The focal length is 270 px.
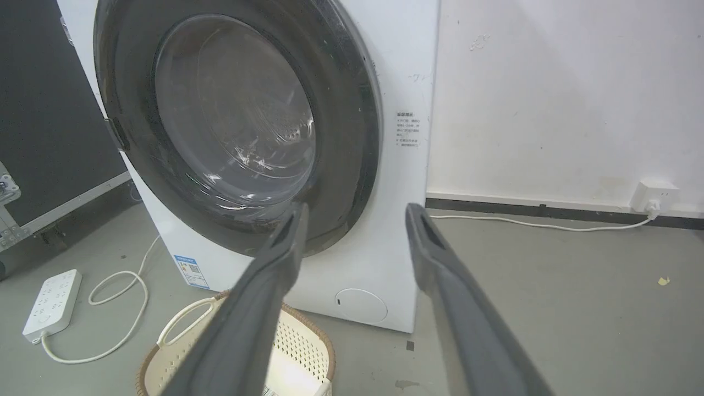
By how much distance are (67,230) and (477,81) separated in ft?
5.551

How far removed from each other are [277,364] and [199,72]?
0.570m

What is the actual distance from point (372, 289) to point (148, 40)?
0.564 m

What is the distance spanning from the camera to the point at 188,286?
0.781 metres

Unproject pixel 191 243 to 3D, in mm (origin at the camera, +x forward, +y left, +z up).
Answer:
(633, 374, -114)

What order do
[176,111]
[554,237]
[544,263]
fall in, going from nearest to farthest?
[176,111] < [544,263] < [554,237]

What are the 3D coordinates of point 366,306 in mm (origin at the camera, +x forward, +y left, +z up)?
(571, -36, -235)

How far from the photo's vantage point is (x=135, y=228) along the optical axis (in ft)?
3.556

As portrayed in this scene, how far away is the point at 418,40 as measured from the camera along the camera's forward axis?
0.304 metres

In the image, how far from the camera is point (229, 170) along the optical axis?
0.540 m

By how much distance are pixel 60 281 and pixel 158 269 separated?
0.295m

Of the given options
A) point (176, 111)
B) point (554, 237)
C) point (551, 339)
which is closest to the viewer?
point (176, 111)

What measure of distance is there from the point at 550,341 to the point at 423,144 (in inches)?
21.75

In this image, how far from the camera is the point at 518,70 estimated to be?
73.8cm

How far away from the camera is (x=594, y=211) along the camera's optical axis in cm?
86.0

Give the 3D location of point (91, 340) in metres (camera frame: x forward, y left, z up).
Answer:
(0.641, 0.649, -0.366)

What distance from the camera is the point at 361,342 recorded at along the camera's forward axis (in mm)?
600

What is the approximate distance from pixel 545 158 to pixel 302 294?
32.68 inches

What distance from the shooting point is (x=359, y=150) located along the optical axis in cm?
33.8

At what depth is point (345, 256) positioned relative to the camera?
1.671 ft

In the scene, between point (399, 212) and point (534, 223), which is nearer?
point (399, 212)

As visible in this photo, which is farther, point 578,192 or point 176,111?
point 578,192

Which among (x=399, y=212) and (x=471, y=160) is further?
(x=471, y=160)
